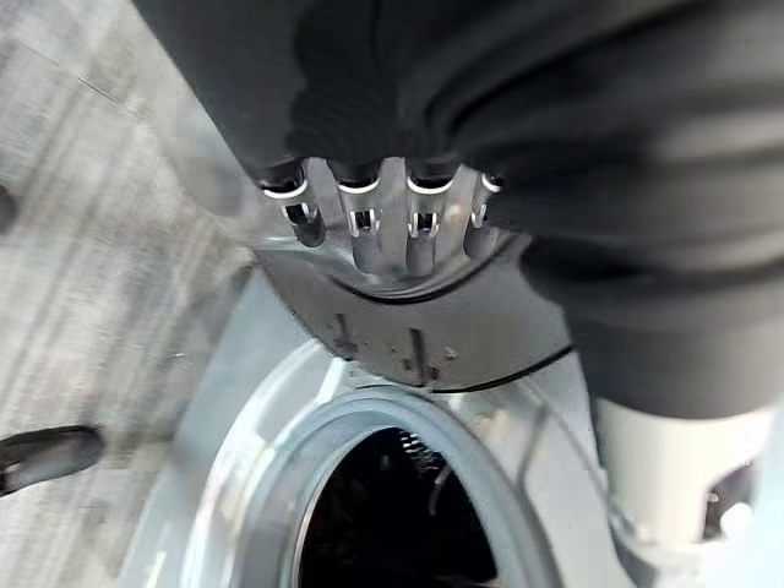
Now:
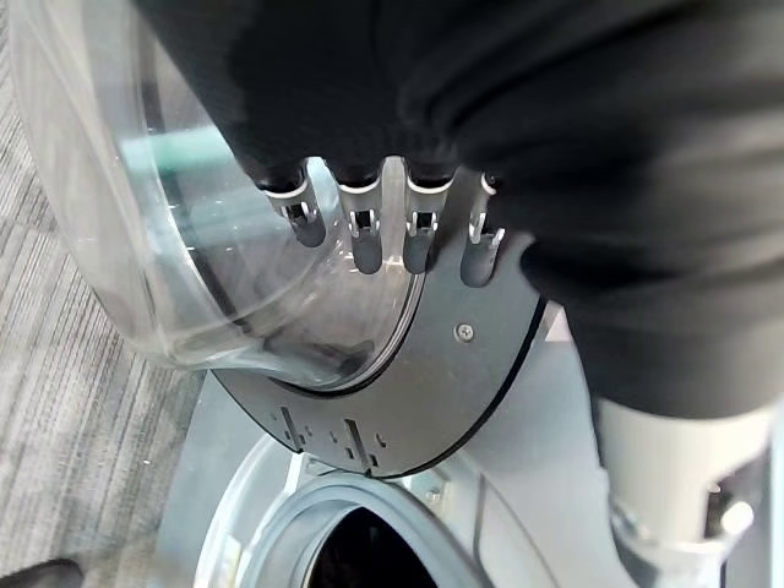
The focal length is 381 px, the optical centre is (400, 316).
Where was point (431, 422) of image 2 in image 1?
[507, 340]
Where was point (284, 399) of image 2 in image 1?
[342, 305]
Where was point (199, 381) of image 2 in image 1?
[237, 289]
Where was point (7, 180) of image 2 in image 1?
[85, 39]
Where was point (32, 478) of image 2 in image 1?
[70, 345]
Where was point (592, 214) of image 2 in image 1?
on the gripper
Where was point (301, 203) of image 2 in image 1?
on the gripper
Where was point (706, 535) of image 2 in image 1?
on the gripper
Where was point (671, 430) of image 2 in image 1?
on the gripper
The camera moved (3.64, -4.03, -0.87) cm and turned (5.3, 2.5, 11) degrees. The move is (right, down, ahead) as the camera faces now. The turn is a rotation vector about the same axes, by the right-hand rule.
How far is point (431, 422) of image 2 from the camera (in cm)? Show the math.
Same point in image 1: (507, 340)
Lens distortion: small
Without the rotation = (507, 340) rotated by (-5.3, -2.5, -11) degrees = (496, 356)
Shift in y = 356 - 422 = -66 px
Pixels from centre = 356 - 316 = 40 px
Depth = (focal length * move down - pixels from centre * move ahead) / shift = (381 * (-4.03) - 40 * (-0.87)) / (-66) = (-1535.43 - (-34.8)) / (-66) = -1500.63 / (-66) = 22.7 cm
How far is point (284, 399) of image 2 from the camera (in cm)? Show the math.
Same point in image 1: (342, 305)
Lens distortion: small
Without the rotation = (342, 305) rotated by (-5.3, -2.5, -11) degrees = (327, 353)
Shift in y = 353 - 399 = -46 px
Pixels from centre = 353 - 316 = 37 px
Depth = (focal length * move down - pixels from centre * move ahead) / shift = (381 * (-4.03) - 37 * (-0.87)) / (-46) = (-1535.43 - (-32.19)) / (-46) = -1503.24 / (-46) = 32.7 cm
